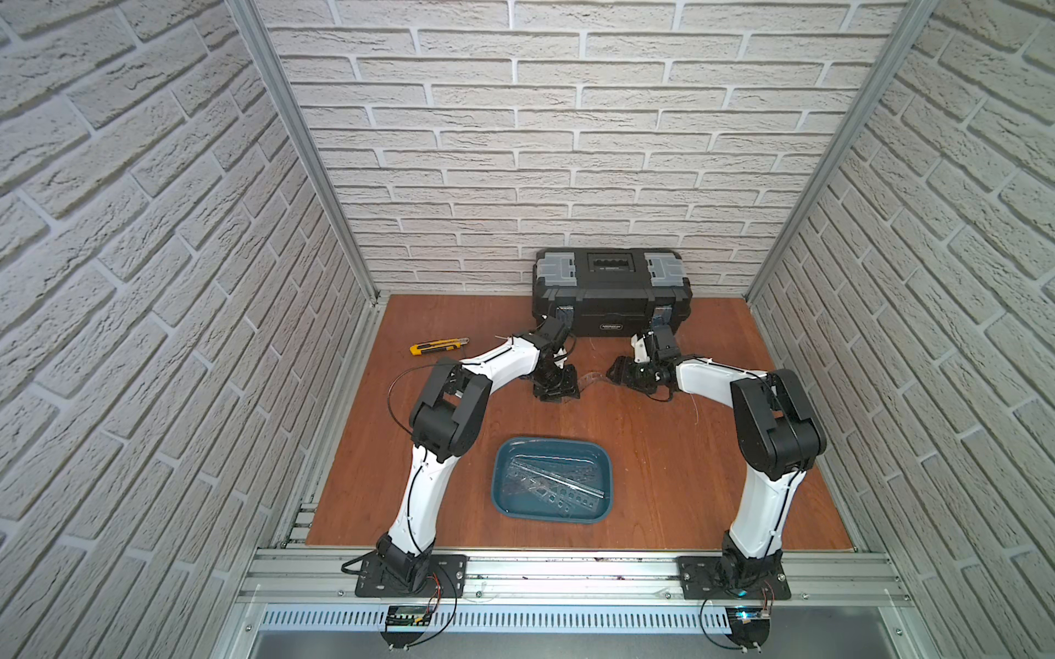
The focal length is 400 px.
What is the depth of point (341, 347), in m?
1.100
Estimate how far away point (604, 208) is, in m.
1.043
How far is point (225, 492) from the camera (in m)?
0.695
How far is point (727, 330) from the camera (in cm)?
116.2
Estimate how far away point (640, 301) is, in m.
1.013
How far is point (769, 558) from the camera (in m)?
0.644
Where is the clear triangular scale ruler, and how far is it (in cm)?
(561, 493), 85.4 cm
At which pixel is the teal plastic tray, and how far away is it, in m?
(534, 478), 0.873 m
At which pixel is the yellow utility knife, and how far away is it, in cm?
(431, 345), 109.8 cm
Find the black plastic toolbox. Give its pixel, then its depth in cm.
(637, 292), 100.7 cm
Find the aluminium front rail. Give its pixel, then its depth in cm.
(495, 579), 76.9 cm
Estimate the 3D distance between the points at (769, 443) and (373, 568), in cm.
72.9
